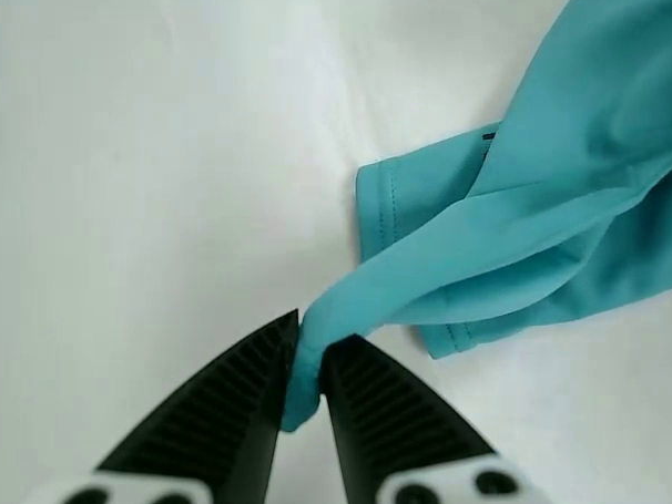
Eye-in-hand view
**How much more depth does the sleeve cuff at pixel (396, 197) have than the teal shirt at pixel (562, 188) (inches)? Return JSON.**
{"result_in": 2.0}

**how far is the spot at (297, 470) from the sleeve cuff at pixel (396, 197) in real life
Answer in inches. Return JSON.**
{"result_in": 5.8}

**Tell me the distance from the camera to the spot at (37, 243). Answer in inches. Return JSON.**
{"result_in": 14.5}

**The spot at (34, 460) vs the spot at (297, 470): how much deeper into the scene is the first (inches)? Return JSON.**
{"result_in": 3.6}

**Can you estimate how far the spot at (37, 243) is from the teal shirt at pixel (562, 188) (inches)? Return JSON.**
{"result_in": 13.9}

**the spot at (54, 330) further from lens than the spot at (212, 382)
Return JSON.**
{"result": true}

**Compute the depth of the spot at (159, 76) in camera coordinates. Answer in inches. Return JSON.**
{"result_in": 13.0}

